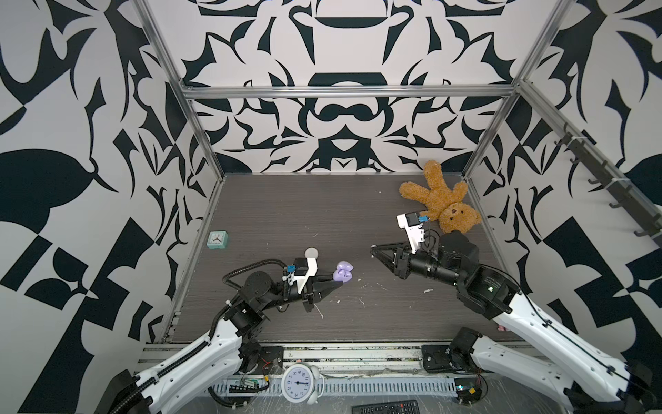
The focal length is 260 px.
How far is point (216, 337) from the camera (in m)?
0.535
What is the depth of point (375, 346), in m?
0.789
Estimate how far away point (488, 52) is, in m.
0.869
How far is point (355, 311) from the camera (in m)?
0.855
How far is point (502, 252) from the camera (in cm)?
104.7
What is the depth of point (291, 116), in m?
1.052
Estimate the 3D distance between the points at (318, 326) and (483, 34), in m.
1.057
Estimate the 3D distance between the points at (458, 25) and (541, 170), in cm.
53.2
